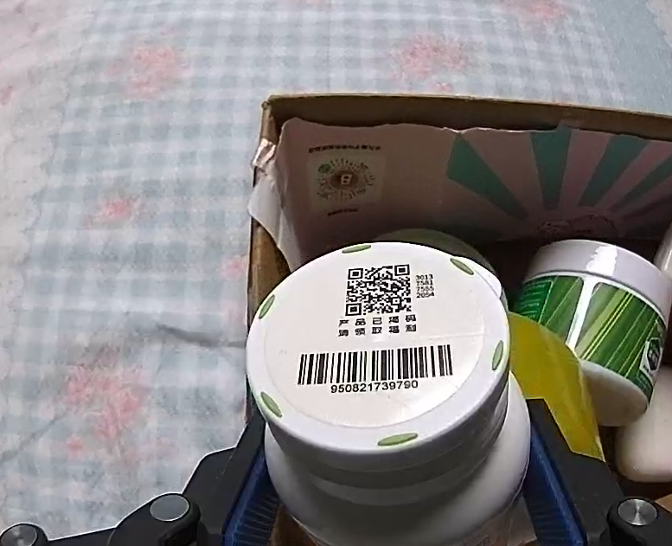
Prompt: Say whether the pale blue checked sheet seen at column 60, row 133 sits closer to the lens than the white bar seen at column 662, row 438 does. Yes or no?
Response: No

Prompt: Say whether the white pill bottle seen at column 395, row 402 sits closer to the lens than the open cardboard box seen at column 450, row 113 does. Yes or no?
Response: Yes

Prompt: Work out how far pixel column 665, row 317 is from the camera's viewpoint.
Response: About 18.8 cm

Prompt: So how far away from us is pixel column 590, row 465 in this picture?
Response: About 8.5 cm

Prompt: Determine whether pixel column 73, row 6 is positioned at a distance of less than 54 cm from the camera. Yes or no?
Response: Yes

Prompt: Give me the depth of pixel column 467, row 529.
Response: About 8.5 cm

